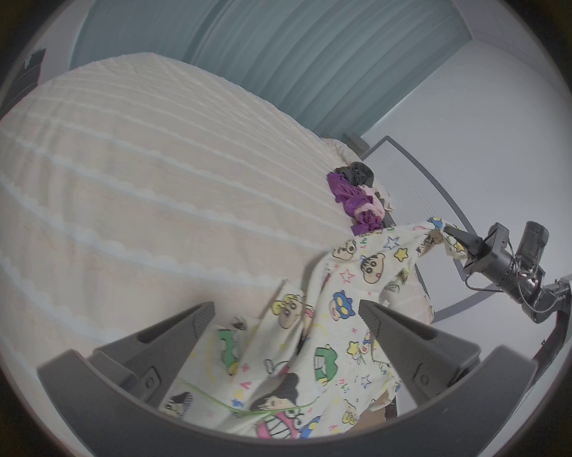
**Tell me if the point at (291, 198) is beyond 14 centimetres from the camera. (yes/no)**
Yes

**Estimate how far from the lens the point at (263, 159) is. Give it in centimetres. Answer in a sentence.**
From the viewpoint of this photo, the point at (263, 159) is 35.6 centimetres away.

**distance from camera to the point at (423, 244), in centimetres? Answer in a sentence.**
The point at (423, 244) lies at roughly 21.5 centimetres from the camera.

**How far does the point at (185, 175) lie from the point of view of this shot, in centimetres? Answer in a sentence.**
The camera is separated from the point at (185, 175) by 19.5 centimetres.

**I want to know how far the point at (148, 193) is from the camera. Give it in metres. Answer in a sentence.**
In this image, the depth of the point at (148, 193) is roughly 0.146 metres.

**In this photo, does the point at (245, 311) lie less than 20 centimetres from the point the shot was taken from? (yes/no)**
Yes

